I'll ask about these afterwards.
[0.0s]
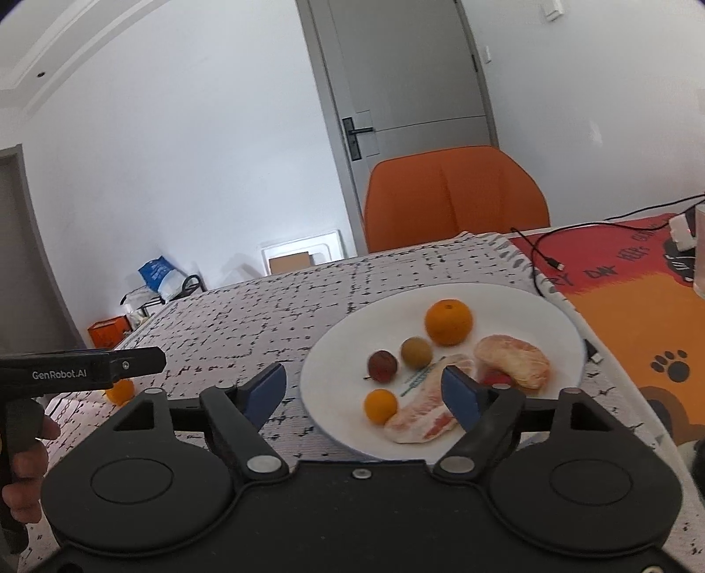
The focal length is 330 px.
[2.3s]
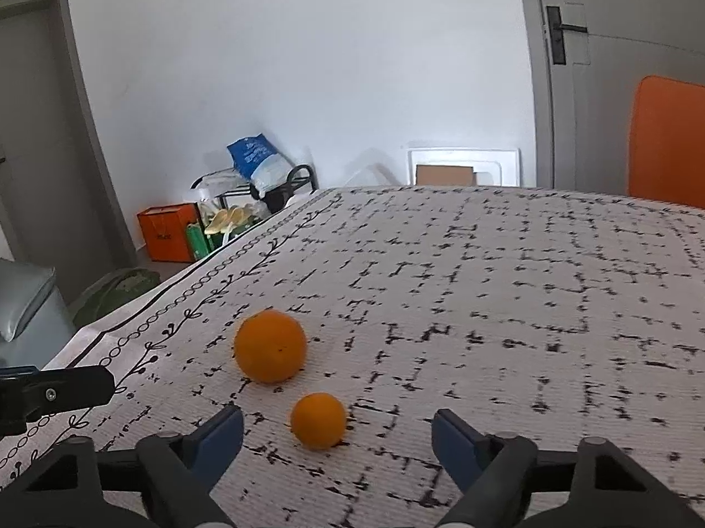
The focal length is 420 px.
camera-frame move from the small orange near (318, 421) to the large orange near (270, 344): 2.6 cm to the left, 3.0 cm up and 3.8 cm forward
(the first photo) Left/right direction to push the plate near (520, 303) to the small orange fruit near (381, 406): left.
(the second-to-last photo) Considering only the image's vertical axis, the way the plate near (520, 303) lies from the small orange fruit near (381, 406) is up.
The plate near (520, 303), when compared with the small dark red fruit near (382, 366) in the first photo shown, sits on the right.
